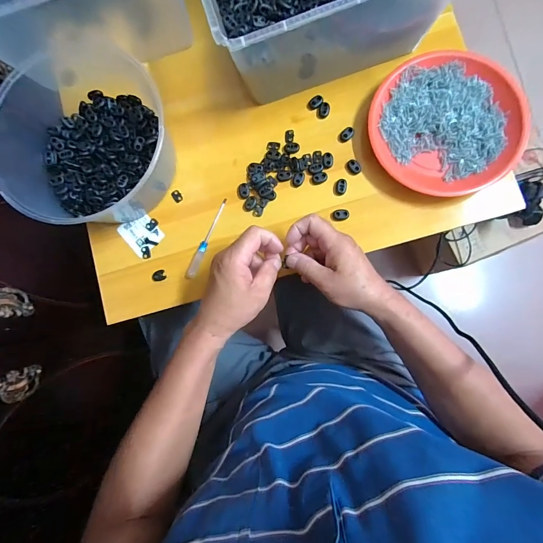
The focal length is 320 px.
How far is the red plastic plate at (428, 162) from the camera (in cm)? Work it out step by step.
Endpoints: (367, 123), (532, 124)
Physical size: about 22.3 cm
Size in the image = sqrt((532 - 367)^2 + (124 - 123)^2) = 165 px
Depth = focal length * physical size / size in the image = 320 * 22.3 / 165 = 43.2 cm
